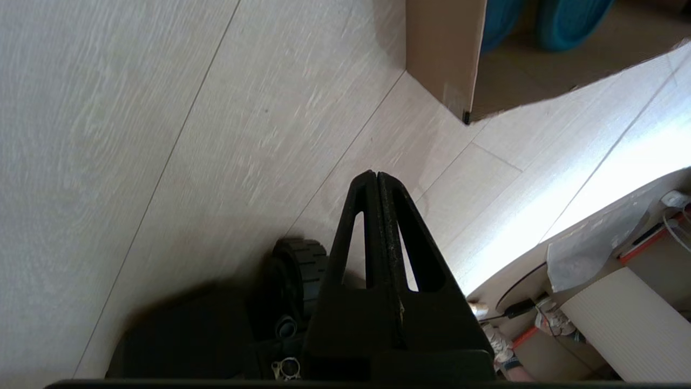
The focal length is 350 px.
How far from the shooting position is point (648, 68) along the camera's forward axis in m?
0.57

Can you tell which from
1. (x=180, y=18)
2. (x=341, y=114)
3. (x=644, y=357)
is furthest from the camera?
(x=644, y=357)

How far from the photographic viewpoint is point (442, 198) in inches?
24.20

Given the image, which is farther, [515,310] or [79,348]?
[515,310]

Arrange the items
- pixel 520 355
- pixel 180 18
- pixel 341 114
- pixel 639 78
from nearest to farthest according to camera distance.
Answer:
1. pixel 180 18
2. pixel 341 114
3. pixel 639 78
4. pixel 520 355

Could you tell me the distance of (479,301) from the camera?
106.4 cm

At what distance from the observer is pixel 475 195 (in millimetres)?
645

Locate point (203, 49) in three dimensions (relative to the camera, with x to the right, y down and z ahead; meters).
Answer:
(-0.130, -0.136, 0.318)

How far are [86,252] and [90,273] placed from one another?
41mm

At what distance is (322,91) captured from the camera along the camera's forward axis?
15.26 inches

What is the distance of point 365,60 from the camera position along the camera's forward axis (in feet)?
1.25

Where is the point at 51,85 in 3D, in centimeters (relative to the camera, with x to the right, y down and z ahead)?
(-24.9, -9.6, 29.4)

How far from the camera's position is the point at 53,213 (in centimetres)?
37.2

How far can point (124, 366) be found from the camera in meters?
0.45

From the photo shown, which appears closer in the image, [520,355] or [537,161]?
[537,161]

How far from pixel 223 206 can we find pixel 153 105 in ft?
0.51

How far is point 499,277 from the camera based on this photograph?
39.15 inches

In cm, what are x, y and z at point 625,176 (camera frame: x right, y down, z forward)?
(66.8, -5.3, 82.9)

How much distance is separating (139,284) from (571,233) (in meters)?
1.03

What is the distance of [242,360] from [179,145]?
24.8 cm

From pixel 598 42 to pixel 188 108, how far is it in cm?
44.5

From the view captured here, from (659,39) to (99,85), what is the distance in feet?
1.84
